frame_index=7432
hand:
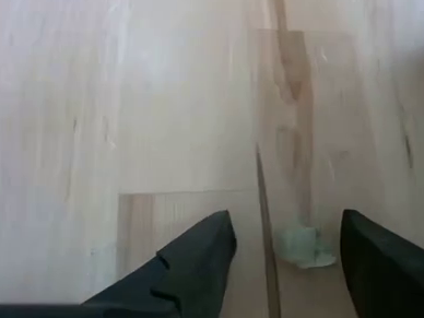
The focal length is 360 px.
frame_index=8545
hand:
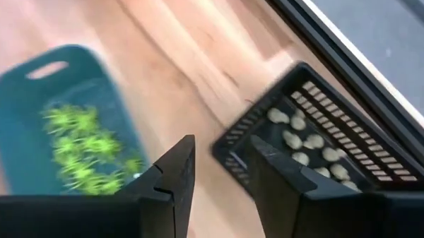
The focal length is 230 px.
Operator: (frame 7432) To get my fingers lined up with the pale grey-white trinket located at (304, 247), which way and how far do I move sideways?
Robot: right: 3 millimeters
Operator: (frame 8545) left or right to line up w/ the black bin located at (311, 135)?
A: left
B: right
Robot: B
